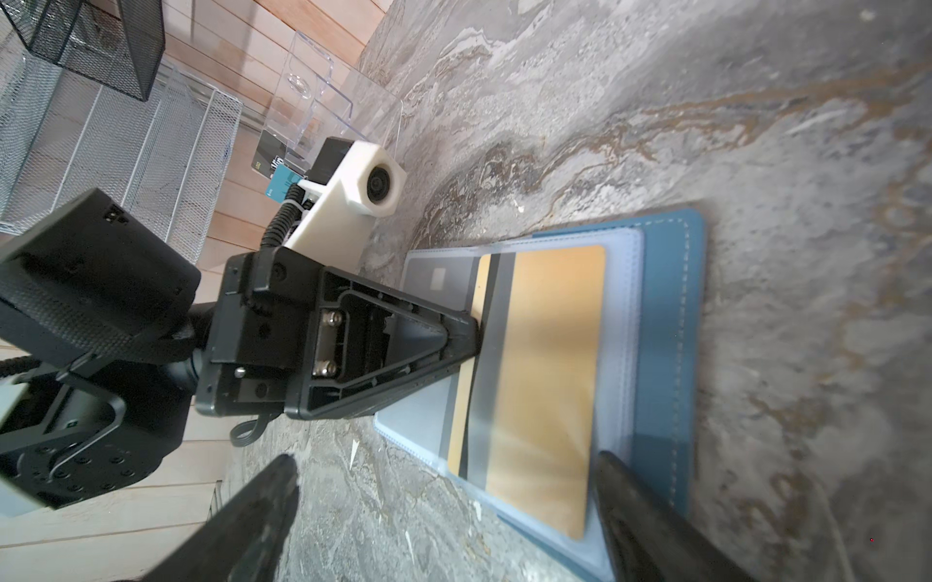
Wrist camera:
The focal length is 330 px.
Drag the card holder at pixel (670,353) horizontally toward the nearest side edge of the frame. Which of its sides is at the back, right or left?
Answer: left
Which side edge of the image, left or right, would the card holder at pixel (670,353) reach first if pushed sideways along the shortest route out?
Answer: right
